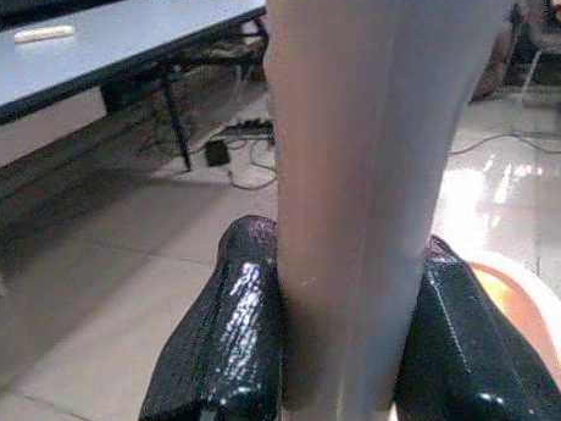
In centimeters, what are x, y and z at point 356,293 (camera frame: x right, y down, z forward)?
(1.0, 1.1, 6.4)

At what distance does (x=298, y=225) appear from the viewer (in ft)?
0.205

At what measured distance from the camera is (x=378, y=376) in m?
0.075

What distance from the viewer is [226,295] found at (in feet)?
0.218

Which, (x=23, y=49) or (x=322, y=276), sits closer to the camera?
(x=322, y=276)

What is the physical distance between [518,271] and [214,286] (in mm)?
466

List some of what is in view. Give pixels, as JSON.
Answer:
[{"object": "broom handle", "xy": [367, 150]}]

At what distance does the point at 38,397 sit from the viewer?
3.322 feet

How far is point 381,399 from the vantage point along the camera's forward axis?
8.0cm

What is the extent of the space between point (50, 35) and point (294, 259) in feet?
3.770

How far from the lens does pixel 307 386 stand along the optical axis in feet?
0.254

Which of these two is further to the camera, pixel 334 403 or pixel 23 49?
pixel 23 49

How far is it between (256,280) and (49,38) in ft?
3.740

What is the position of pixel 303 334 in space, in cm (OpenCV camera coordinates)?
(0.3, 1.8, 7.2)

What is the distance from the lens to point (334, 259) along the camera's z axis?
0.062 metres

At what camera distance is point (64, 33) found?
104.6 centimetres
